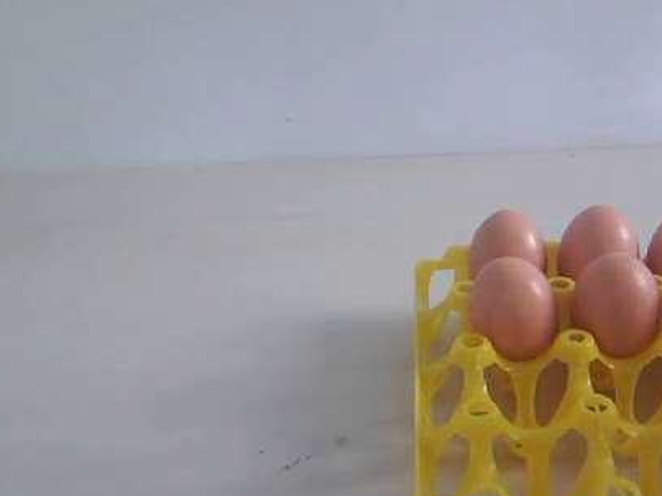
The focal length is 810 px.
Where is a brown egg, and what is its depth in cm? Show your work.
Location: (513, 298)
Opposite edges: (480, 272), (551, 343)
Size in the image = √((551 - 480)² + (343 - 272)²) = 100 px
Physical size ≈ 4.6 cm
Depth = focal length · physical size / size in the image = 810 · 4.6 / 100 = 37.3 cm
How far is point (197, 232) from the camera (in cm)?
55.5
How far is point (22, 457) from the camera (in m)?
0.369
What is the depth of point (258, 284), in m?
0.498
